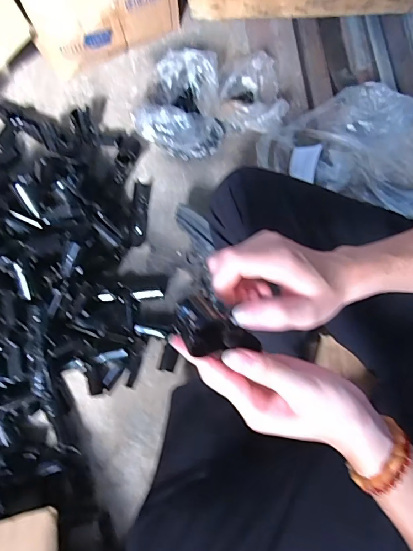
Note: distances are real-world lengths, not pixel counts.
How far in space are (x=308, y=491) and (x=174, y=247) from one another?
0.444 m

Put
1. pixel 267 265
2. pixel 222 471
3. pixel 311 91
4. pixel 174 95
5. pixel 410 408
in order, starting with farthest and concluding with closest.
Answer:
1. pixel 311 91
2. pixel 174 95
3. pixel 222 471
4. pixel 410 408
5. pixel 267 265

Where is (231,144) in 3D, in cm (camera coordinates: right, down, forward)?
(4.8, -25.5, 81.3)

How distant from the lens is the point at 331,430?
30.8cm

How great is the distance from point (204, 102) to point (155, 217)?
0.750ft

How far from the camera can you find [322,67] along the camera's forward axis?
32.21 inches

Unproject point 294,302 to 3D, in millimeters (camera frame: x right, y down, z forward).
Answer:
(66, 20, 314)

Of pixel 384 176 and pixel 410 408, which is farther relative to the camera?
pixel 384 176

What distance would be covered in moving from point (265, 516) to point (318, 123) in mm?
636

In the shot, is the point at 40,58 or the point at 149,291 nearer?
the point at 149,291

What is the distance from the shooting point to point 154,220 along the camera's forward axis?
2.523 ft

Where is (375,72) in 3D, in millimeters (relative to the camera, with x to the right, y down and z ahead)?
(336, -404, 831)

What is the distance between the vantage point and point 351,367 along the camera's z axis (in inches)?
22.69

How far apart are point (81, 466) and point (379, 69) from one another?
0.908 meters

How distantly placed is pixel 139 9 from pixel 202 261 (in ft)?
1.609

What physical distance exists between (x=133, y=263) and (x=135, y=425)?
273 mm

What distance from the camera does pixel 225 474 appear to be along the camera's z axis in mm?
500

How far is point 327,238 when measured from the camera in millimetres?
528

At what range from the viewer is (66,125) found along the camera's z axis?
83.4 centimetres

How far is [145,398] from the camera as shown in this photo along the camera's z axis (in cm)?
68.6

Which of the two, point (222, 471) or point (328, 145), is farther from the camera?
point (328, 145)

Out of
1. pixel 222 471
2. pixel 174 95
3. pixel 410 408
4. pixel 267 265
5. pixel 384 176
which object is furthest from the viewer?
pixel 174 95

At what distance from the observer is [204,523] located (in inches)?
18.16
